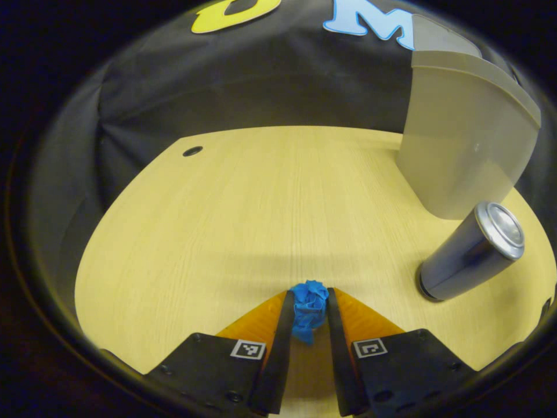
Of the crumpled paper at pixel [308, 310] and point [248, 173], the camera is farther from point [248, 173].
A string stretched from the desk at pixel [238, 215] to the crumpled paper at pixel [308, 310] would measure 16.5 centimetres.
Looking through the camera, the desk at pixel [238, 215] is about 24.2 centimetres away.
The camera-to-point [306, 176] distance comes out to 29.9 centimetres.
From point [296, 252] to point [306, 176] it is 16.1 centimetres.
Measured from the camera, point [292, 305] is 11.2 centimetres away.
